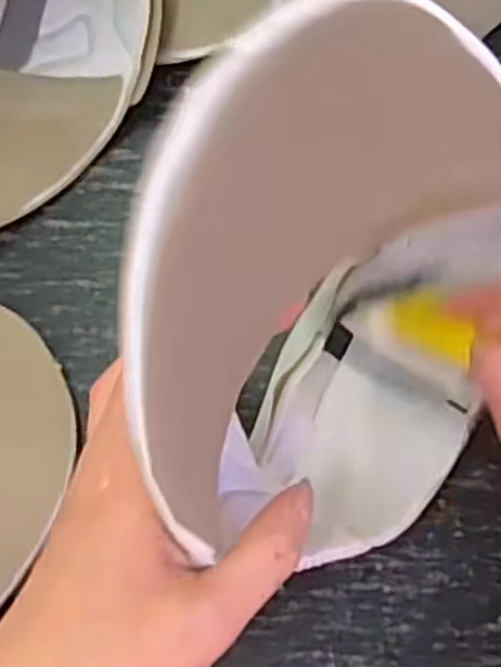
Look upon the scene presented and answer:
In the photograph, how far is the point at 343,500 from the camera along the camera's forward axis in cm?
33.0

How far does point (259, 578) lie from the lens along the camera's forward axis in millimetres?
245

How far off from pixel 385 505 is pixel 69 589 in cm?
13.5

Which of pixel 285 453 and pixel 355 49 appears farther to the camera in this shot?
pixel 285 453

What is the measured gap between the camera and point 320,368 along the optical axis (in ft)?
1.192

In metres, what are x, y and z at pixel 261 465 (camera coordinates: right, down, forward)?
(0.005, 0.054, 0.352)

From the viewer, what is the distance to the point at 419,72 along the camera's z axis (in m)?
0.220

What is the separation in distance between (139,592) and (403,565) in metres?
0.149

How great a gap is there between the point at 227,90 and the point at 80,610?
0.469 feet

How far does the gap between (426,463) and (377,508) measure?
28mm

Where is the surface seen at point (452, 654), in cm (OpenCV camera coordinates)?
(8.0, 12.6, 33.4)

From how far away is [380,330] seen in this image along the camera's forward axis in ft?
1.066

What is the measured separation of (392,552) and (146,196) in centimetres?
22.1

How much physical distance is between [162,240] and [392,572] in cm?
21.5

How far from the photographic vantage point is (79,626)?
235 mm

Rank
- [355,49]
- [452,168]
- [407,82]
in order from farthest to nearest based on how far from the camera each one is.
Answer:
[452,168] → [407,82] → [355,49]

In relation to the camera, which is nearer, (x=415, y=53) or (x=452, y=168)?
(x=415, y=53)

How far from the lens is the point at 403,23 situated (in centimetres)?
20.6

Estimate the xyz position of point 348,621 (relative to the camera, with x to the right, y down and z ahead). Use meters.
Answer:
(0.040, 0.114, 0.339)

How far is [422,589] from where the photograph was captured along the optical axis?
34.2 cm

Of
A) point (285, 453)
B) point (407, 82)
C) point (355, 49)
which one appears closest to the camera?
point (355, 49)

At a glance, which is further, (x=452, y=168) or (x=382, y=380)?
(x=382, y=380)

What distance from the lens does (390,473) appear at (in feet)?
1.103
